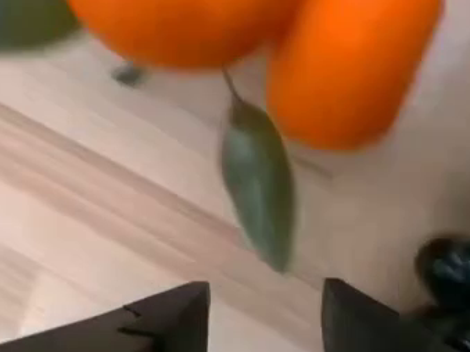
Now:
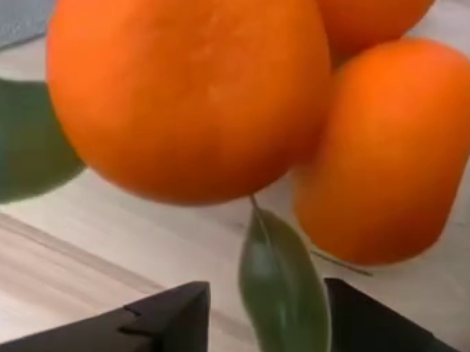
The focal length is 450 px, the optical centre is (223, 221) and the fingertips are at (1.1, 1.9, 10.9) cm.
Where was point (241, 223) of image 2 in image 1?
[218, 117]
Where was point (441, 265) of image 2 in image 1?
[398, 163]
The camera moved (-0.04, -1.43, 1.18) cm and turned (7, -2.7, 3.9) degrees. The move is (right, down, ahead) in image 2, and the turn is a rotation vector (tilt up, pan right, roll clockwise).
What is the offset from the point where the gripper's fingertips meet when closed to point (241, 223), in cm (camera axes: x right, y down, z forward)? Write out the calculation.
Same point in image 1: (218, 117)
Lens distortion: small
With the camera's turn undone = (218, 117) rotated by (-7, 2.7, -3.9) degrees = (234, 173)
Shift in y = 173 - 223 = -50 px
Pixels from centre = 173 - 221 = -48 px
Depth = (focal length * move down - pixels from centre * move ahead) / shift = (450 * (-1.43) - (-48) * 1.18) / (-50) = (-643.5 - (-56.64)) / (-50) = -586.86 / (-50) = 11.7 cm
Right of the camera = (x - centre x) * depth / focal length = (241 - 223) * 11.7 / 450 = 0.5 cm
Down from the camera = (y - centre y) * depth / focal length = (223 - 221) * 11.7 / 450 = 0.1 cm
Offset = (right, down, depth) - fingertips = (0.5, 0.1, 11.7) - (1.1, 1.9, 10.9) = (-0.6, -1.8, 0.8) cm
Would closing now pinch that exact spot? maybe
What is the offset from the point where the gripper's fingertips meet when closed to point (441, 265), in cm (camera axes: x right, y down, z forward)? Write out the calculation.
Same point in image 1: (398, 163)
Lens distortion: small
With the camera's turn undone = (398, 163) rotated by (-7, 2.7, -3.9) degrees = (418, 205)
Shift in y = 205 - 265 = -60 px
Pixels from centre = 205 - 221 = -16 px
Depth = (focal length * move down - pixels from centre * move ahead) / shift = (450 * (-1.43) - (-16) * 1.18) / (-60) = (-643.5 - (-18.88)) / (-60) = -624.62 / (-60) = 10.4 cm
Right of the camera = (x - centre x) * depth / focal length = (441 - 223) * 10.4 / 450 = 5.0 cm
Down from the camera = (y - centre y) * depth / focal length = (265 - 221) * 10.4 / 450 = 1.0 cm
Offset = (right, down, depth) - fingertips = (5.0, 1.0, 10.4) - (1.1, 1.9, 10.9) = (3.9, -0.9, -0.5) cm
Would closing now pinch that exact spot? maybe
